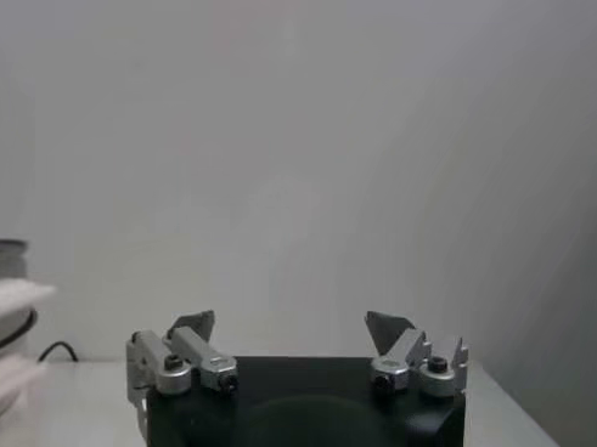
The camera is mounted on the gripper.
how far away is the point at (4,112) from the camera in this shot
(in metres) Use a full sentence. From the viewpoint of this photo, the point at (4,112) is 0.600 m away.
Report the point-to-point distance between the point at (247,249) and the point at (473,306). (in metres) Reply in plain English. Straight-line distance, the point at (247,249) to the point at (473,306): 0.370 m.
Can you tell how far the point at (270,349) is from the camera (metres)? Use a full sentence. Looking through the camera, the point at (270,349) is about 0.635 m away.
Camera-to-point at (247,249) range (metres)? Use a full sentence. From where the picture was taken, the point at (247,249) is about 0.617 m away.
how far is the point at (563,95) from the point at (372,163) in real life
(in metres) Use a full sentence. Measured point to point, the point at (372,163) and the point at (563,95) are 0.302 m apart.
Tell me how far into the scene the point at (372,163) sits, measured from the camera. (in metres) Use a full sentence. The point at (372,163) has a depth from the camera of 0.614 m.
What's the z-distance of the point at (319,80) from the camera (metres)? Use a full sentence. The point at (319,80) lies at roughly 0.596 m from the camera.
